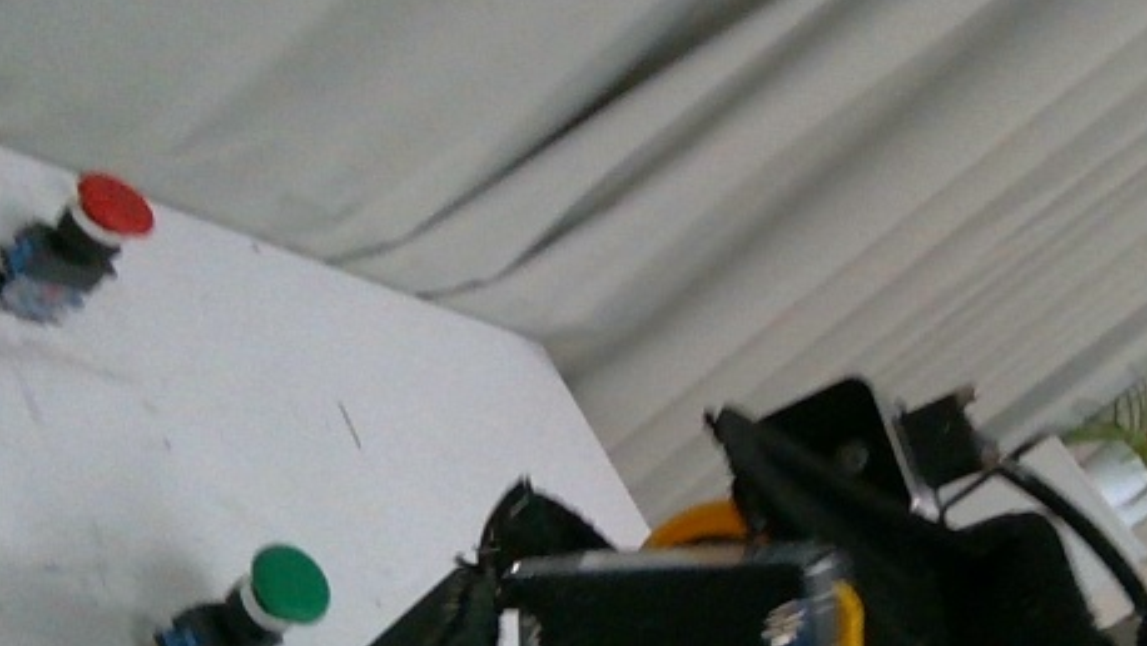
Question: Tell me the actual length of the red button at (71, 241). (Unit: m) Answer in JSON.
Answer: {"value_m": 0.084}

